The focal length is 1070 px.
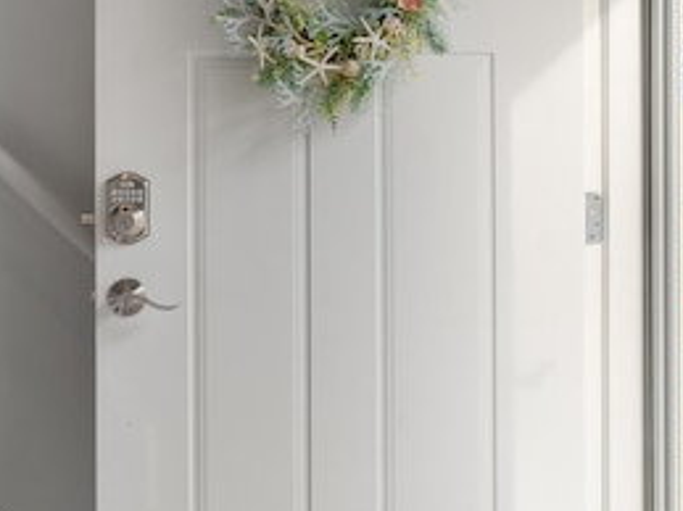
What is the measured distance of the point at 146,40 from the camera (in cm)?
187

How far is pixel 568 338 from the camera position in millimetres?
1970

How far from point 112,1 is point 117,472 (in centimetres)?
84

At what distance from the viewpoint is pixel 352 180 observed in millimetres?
1920

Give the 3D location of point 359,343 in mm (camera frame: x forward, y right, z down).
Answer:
(1932, 32, 159)

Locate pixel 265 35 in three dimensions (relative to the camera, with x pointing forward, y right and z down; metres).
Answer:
(1.82, -0.13, -0.38)

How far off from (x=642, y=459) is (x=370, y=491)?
0.51 meters

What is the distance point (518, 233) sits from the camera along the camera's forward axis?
195cm

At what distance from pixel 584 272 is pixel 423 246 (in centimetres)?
30

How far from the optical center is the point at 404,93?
75.7 inches

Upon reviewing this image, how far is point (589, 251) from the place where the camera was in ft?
6.56

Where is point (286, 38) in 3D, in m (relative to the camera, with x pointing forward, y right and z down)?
(1.80, -0.10, -0.37)

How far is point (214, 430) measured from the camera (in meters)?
1.91

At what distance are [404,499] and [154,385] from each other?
50 centimetres

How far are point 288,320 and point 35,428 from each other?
62 centimetres

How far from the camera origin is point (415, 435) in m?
1.94

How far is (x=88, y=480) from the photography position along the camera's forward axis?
7.09ft

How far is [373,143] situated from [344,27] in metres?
0.22
